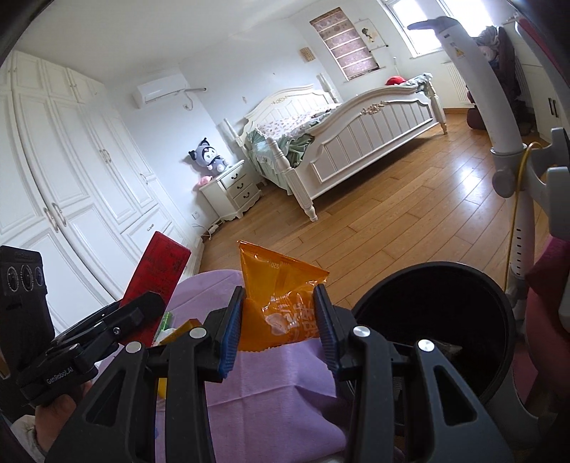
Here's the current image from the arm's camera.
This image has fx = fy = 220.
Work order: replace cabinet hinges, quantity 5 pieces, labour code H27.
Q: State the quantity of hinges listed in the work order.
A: 5 pieces
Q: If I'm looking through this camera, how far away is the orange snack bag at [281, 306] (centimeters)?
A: Seen from the camera, the orange snack bag at [281, 306] lies at a depth of 10.6 cm.
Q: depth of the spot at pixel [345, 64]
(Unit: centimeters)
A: The spot at pixel [345, 64] is at a depth of 284.7 cm.
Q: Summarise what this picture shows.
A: A gripper holds an orange packet near a black bin and a table with a purple cloth, in a tilted view of a bedroom with a white bed and white wardrobes.
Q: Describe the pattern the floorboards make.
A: Long wooden planks with visible seams
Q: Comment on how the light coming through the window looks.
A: The window at the top right is very bright and washed out by daylight.
